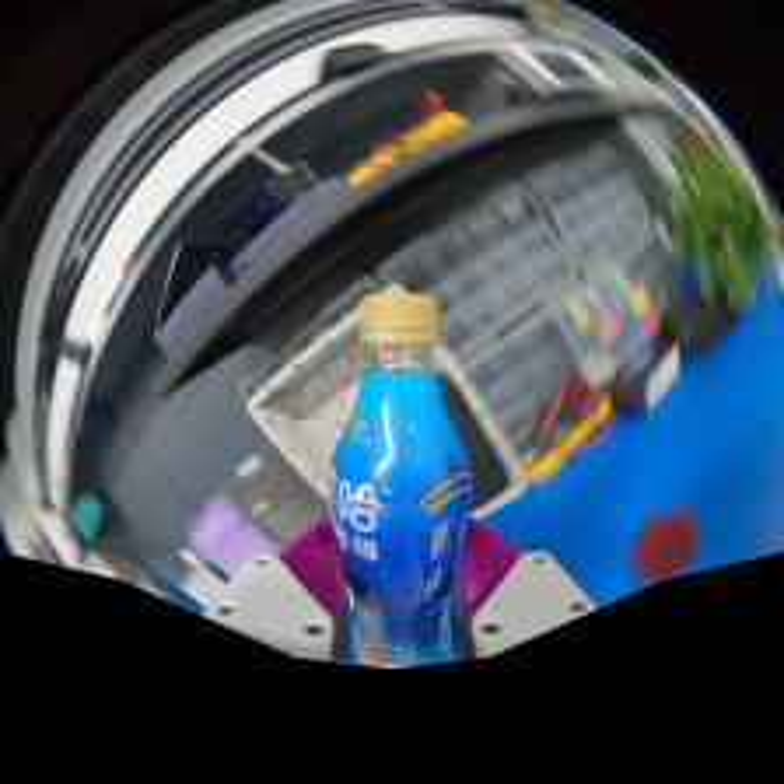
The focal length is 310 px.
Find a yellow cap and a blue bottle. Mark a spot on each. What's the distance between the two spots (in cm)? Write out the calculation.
Yellow cap: pixel (383, 316), depth ≈ 9.2 cm
Blue bottle: pixel (400, 481), depth ≈ 8.5 cm
Gap across the image ≈ 4.9 cm
Depth gap = 9.2 − 8.5 = 0.7 cm
Total distance = √(gap across the image² + depth gap²) = √(4.9² + 0.7²) = 4.9 cm
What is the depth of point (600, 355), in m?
0.395
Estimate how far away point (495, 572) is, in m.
0.086
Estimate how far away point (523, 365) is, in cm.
46.4
